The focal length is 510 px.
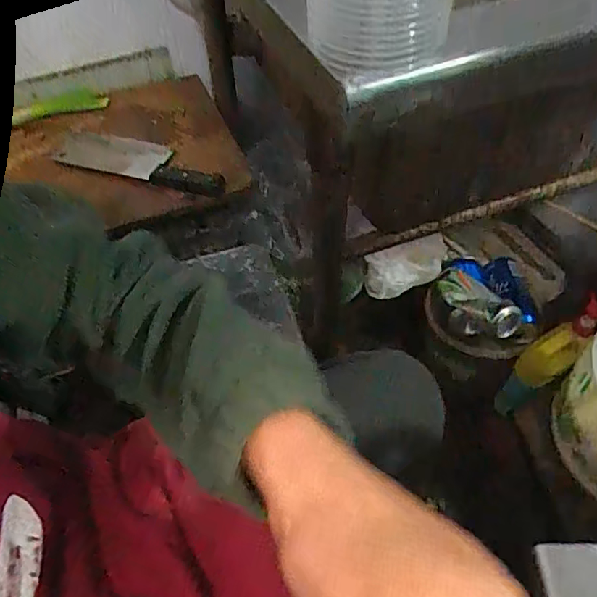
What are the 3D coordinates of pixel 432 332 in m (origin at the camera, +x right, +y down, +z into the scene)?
(0.249, 0.063, 0.941)

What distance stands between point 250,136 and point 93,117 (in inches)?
10.22

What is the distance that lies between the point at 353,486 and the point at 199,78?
83.5cm

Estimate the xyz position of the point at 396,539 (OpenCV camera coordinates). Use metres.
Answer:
(0.038, 0.094, 0.198)

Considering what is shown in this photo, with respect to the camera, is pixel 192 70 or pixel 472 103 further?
pixel 192 70

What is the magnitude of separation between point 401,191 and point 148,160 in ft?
1.239

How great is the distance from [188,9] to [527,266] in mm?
792

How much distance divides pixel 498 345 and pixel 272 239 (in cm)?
43.5

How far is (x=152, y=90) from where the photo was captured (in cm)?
83.6

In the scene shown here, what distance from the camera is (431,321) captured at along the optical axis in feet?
3.050

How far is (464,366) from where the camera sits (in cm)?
94.7

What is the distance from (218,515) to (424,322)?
0.597 m

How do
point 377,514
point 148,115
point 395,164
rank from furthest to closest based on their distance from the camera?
point 148,115 → point 395,164 → point 377,514

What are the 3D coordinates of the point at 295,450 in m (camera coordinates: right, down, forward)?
(-0.001, 0.068, 0.229)

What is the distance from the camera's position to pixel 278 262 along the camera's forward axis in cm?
88.3

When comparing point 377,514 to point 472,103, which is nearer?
point 377,514

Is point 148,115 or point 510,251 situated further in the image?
point 510,251

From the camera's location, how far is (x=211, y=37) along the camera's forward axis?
2.575 ft

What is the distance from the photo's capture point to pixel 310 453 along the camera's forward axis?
22.8 cm

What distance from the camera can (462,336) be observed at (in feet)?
2.984

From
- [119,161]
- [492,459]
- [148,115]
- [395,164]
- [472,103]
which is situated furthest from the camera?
[148,115]

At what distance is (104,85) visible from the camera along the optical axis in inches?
34.23

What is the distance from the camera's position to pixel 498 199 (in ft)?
2.060
